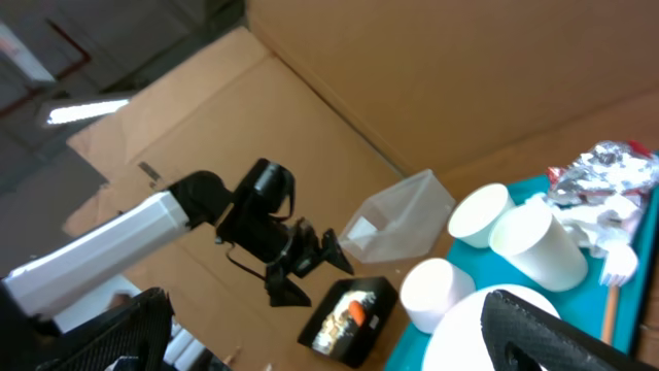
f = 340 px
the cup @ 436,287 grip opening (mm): 99
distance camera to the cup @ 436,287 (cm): 48.9
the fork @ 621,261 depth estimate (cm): 33.5
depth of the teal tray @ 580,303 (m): 0.353
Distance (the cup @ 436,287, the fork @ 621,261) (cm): 21.9
